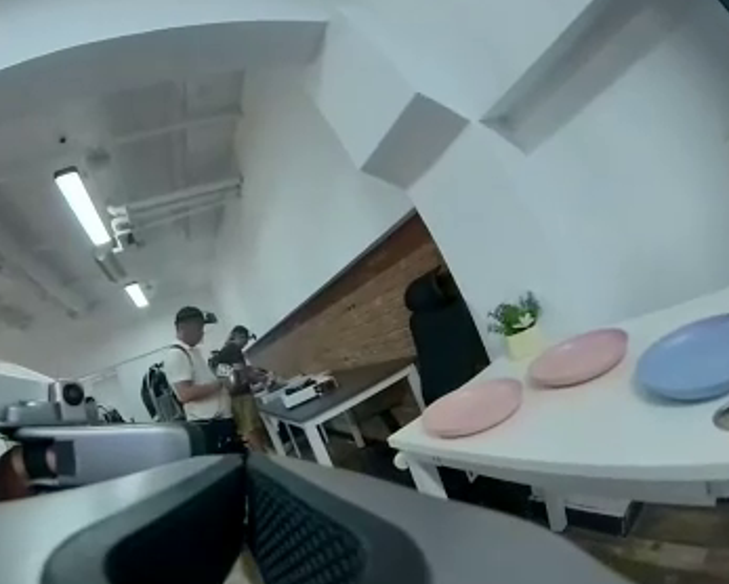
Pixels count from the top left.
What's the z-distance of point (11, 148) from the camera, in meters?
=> ~1.3 metres
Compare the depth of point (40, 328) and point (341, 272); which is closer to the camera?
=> point (341, 272)
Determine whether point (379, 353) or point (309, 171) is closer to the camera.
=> point (309, 171)
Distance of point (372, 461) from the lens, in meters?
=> ~2.4 metres
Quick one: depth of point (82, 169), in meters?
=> ~1.7 metres
